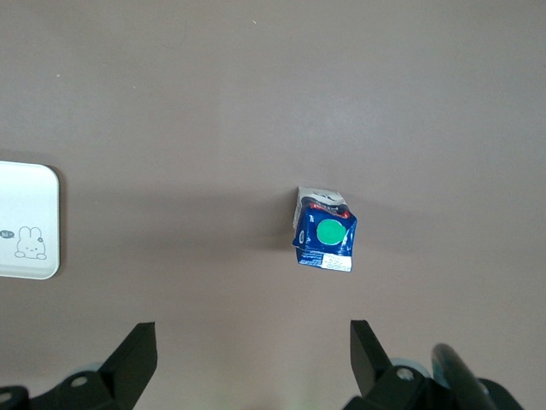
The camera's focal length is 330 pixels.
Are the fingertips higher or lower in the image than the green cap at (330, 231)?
Lower
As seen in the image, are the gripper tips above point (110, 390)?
Yes
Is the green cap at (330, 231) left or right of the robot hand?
Right
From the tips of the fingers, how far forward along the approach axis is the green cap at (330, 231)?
About 262 mm
